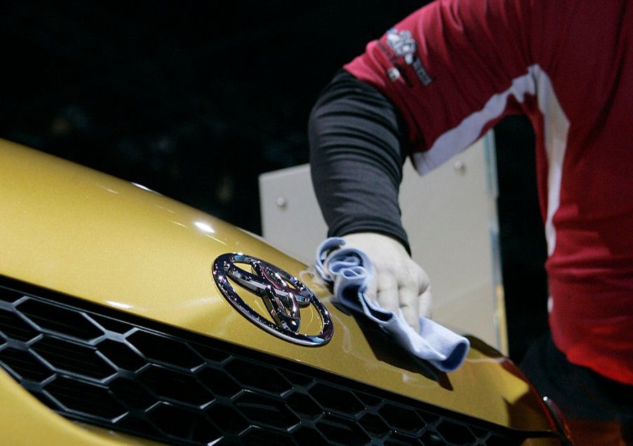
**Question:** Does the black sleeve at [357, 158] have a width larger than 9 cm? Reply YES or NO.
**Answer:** YES

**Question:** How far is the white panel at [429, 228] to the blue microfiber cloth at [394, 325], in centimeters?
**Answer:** Just about 102.7 cm.

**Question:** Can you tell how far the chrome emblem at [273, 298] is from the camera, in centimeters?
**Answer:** It's about 103.4 cm away.

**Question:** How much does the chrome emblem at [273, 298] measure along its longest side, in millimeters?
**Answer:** Somewhere around 144 mm.

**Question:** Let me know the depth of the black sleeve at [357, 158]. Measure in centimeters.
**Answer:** Maybe 136.5 cm.

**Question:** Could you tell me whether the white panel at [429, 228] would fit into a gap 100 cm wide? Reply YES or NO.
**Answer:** YES

